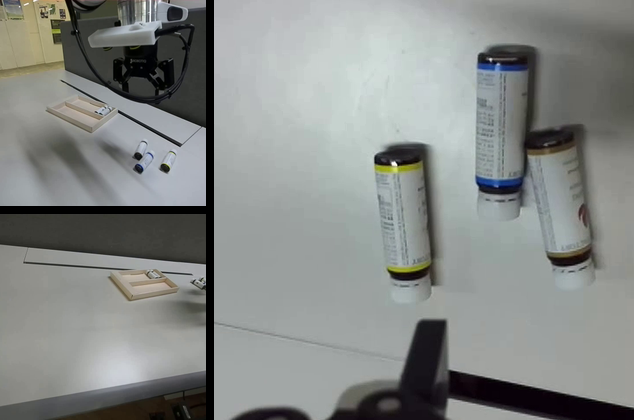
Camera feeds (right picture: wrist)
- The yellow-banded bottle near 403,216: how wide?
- Around 2 cm.
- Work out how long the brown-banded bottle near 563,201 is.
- Around 8 cm.
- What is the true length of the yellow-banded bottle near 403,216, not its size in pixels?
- Around 8 cm.
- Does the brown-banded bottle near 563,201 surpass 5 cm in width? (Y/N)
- N.
